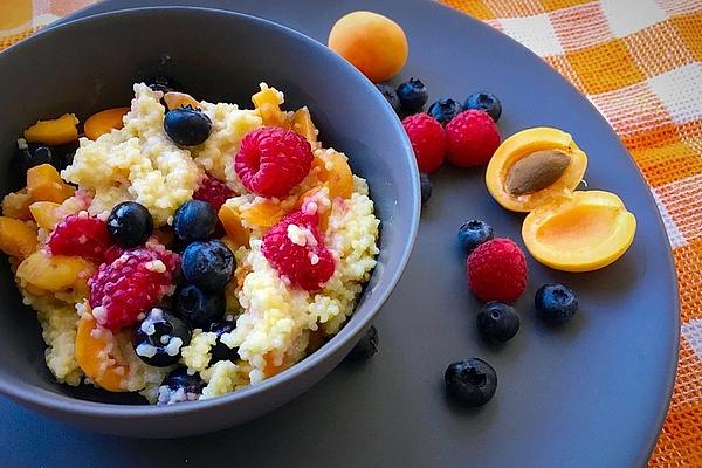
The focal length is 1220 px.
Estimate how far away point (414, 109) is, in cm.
46.9
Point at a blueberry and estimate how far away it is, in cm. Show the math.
Pixel: (160, 337)
Opposite edges: (142, 359), (178, 317)
Size in the image = √((178 − 142)² + (359 − 317)²) = 55 px
Physical size ≈ 1.6 cm
Depth = focal length × physical size ÷ size in the image = 1220 × 1.6 ÷ 55 = 35.5 cm
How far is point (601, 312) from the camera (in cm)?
41.8
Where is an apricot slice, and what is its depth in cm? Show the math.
Pixel: (579, 231)
Opposite edges: (524, 239), (635, 222)
Size in the image = √((635 − 524)² + (239 − 222)²) = 112 px
Physical size ≈ 4.0 cm
Depth = focal length × physical size ÷ size in the image = 1220 × 4.0 ÷ 112 = 43.6 cm
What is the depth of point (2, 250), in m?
0.383
